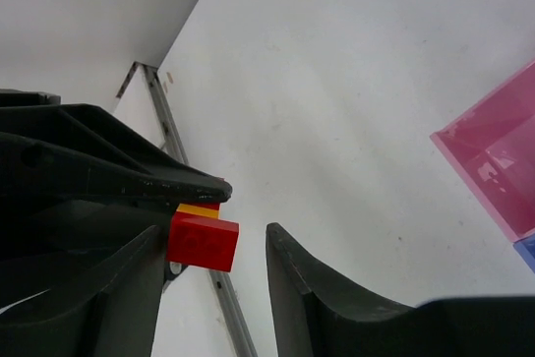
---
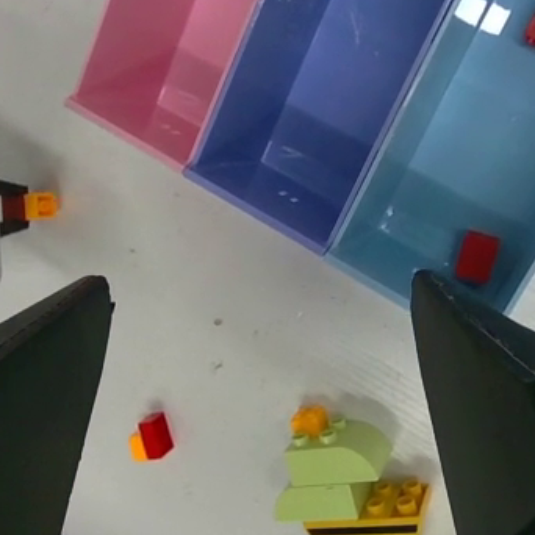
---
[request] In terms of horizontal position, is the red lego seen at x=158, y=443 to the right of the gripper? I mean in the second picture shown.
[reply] Nope
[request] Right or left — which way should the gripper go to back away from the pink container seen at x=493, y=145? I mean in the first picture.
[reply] Left
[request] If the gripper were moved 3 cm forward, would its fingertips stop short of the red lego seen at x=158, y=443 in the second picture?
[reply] Yep
